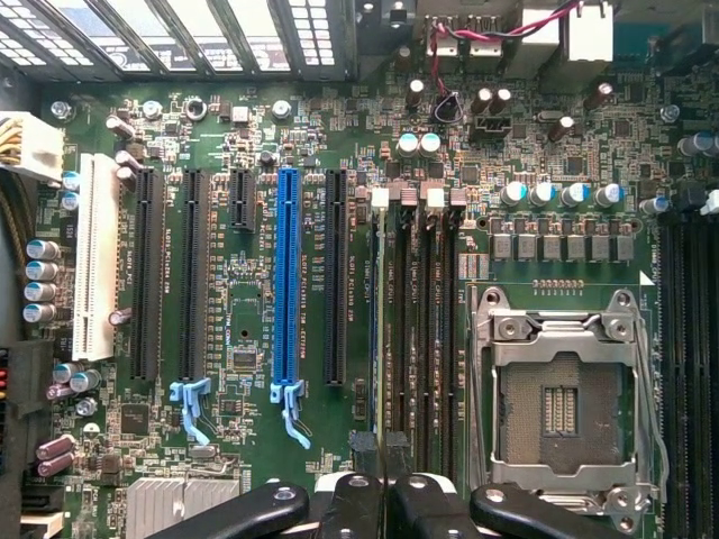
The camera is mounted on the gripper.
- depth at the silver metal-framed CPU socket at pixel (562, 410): 18.6 cm
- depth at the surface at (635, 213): 19.1 cm
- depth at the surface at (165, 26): 15.9 cm
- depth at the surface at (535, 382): 18.5 cm
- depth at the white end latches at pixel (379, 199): 17.4 cm
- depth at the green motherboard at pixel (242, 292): 19.3 cm
